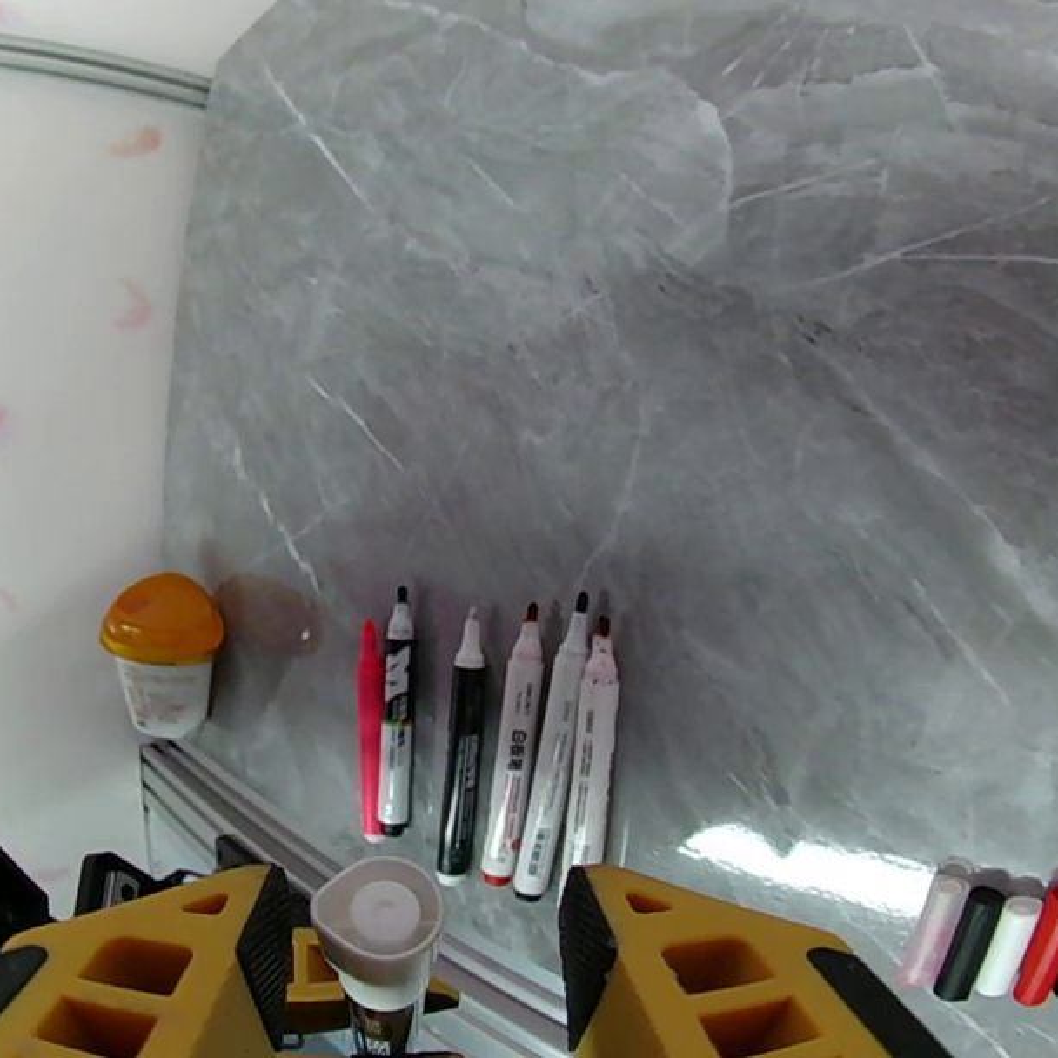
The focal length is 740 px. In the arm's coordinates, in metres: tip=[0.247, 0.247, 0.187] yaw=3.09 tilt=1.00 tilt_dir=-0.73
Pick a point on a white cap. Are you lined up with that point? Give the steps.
White cap: pixel (374, 912)
Going straight down, the gripper lands at: (855, 707)
Gap right in the image ≈ -0.007 m
Gap up in the image ≈ -0.003 m
Image right, in the arm's axes = (cos(yaw), sin(yaw)) = (cos(3.09), sin(3.09)) = (-0.999, 0.052)
Image up, in the arm's axes = (-sin(yaw), cos(yaw)) = (-0.052, -0.999)
Move = gap right · image right + gap up · image up = -0.007 · (-0.999, 0.052) + (-0.003) · (-0.052, -0.999) = (0.007, 0.003) m
New position = tip + move = (0.247, 0.247) + (0.007, 0.003) = (0.254, 0.250) m
Length of the move = √(0.007² + 0.003²) = 0.008 m
Lined up (within 0.02 m)? 0.008 < 0.02, so yes
